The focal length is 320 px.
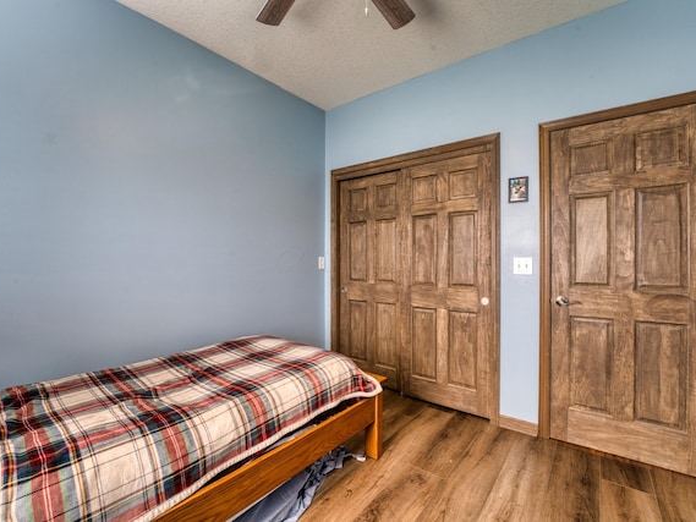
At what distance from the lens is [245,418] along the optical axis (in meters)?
1.31

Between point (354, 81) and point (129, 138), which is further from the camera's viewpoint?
point (354, 81)

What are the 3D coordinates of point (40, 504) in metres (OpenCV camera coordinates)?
(-0.79, 0.63, 0.85)

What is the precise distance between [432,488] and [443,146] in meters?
2.35

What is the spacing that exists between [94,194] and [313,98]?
2110 millimetres

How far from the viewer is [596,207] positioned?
201 centimetres

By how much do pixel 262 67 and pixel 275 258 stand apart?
5.32 feet

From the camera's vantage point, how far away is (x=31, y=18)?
1752 mm

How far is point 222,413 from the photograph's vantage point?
1.27 meters

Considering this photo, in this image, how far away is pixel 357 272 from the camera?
10.6 ft

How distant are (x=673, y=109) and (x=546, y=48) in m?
0.86

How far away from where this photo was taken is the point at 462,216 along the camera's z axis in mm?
2545

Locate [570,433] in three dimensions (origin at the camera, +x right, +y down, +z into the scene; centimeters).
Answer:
(145, 112, 207)

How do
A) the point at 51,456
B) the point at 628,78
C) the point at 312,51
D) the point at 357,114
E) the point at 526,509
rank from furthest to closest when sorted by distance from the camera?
the point at 357,114
the point at 312,51
the point at 628,78
the point at 526,509
the point at 51,456

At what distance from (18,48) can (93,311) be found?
1451 millimetres

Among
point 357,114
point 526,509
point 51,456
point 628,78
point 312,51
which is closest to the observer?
point 51,456

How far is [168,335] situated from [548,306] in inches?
103

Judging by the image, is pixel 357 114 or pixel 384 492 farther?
pixel 357 114

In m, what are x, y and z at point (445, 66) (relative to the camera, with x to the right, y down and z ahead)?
(0.80, -1.59, 2.61)

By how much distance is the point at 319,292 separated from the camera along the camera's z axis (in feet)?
11.3

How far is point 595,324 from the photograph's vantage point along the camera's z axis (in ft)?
6.62

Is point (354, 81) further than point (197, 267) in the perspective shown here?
Yes

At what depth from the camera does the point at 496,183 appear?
235 centimetres
